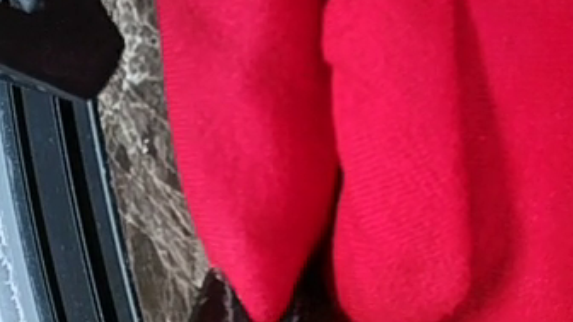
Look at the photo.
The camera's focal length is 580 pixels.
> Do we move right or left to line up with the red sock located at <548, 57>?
right
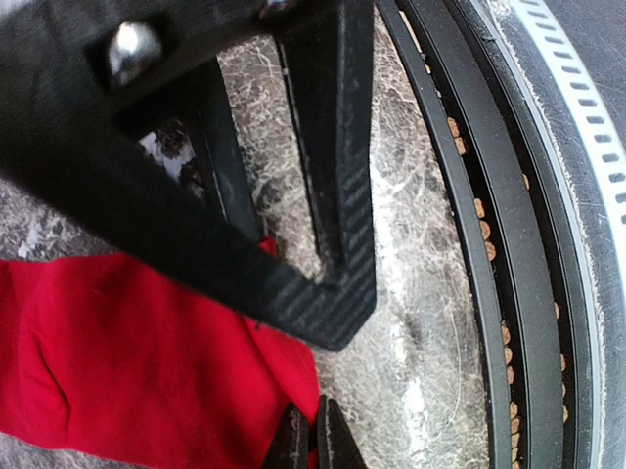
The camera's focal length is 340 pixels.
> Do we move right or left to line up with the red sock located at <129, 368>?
left
